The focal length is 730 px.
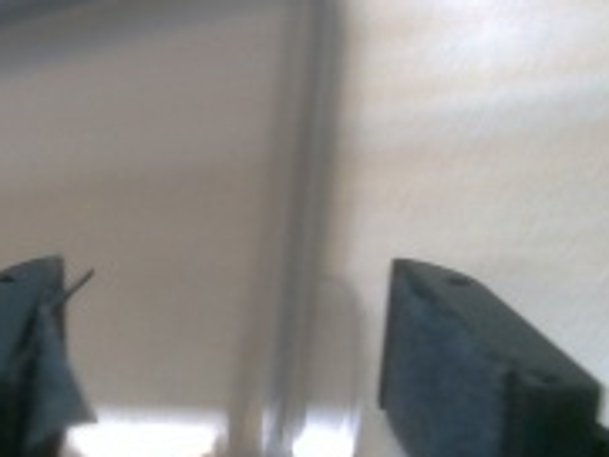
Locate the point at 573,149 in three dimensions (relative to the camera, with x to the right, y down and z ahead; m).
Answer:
(0.045, -0.013, 0.139)

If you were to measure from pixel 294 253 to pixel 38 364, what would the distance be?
0.229 ft

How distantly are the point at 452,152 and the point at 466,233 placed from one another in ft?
0.058

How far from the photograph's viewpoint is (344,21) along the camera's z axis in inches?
6.73

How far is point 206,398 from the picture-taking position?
0.132 meters

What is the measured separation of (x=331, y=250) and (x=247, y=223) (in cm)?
1.9

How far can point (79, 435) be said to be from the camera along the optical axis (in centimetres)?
13.5

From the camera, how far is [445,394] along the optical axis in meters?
0.083

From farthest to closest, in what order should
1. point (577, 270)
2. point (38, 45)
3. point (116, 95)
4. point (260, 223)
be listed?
1. point (38, 45)
2. point (116, 95)
3. point (260, 223)
4. point (577, 270)

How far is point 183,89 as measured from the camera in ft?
0.576

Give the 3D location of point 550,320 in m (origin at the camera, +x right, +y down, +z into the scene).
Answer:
(0.038, 0.015, 0.124)

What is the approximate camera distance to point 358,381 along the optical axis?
0.127 meters

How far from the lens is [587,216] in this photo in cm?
13.2

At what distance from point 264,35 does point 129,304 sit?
7.3 centimetres

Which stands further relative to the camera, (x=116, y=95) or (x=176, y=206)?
(x=116, y=95)

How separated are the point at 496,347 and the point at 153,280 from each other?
0.088 m

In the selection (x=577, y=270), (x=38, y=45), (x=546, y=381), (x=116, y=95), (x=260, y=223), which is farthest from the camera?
(x=38, y=45)

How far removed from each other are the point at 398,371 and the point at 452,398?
0.013m

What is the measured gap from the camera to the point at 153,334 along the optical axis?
5.60 inches

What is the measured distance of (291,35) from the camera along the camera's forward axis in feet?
0.571

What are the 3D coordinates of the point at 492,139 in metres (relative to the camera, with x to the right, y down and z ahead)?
(0.033, -0.016, 0.144)

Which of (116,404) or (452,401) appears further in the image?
(116,404)

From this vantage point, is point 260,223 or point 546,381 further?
point 260,223
